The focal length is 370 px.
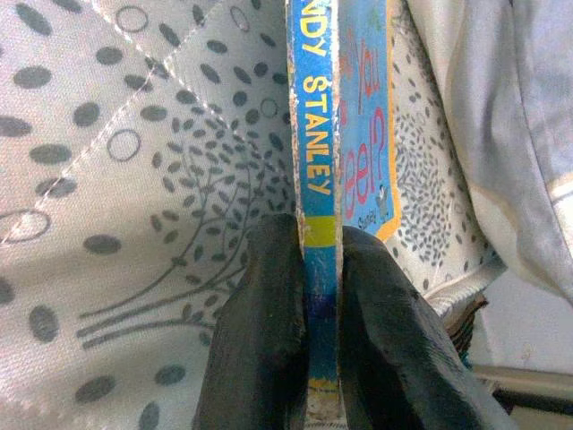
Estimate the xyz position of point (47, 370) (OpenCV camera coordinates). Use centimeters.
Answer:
(-5.2, 3.3, 7.8)

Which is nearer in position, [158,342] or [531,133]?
[158,342]

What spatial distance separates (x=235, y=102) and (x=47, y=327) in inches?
3.30

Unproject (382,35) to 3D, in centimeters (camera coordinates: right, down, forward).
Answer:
(5.3, -10.2, 20.5)

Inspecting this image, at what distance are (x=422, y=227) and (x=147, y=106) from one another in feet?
0.55

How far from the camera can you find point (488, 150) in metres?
0.26

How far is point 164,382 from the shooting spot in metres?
0.09

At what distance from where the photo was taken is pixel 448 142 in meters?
0.26

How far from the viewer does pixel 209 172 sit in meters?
0.11

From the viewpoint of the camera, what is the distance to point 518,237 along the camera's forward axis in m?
0.25

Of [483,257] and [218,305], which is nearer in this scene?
[218,305]

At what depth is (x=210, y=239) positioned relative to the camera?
10.7cm

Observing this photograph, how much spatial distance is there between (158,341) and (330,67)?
7.7 cm

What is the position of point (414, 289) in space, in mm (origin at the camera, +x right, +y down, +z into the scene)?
(23, 14, 69)

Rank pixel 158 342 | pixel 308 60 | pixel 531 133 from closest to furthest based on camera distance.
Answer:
pixel 308 60, pixel 158 342, pixel 531 133

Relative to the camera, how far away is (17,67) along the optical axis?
85mm

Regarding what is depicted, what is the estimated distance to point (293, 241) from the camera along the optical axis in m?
0.08

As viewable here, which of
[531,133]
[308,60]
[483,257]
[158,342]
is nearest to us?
[308,60]

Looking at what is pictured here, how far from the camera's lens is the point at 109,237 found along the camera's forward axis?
91mm

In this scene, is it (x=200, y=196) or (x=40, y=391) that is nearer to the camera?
(x=40, y=391)

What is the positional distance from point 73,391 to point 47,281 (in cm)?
2.5

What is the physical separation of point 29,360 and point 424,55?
27.2cm

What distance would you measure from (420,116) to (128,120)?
190 millimetres
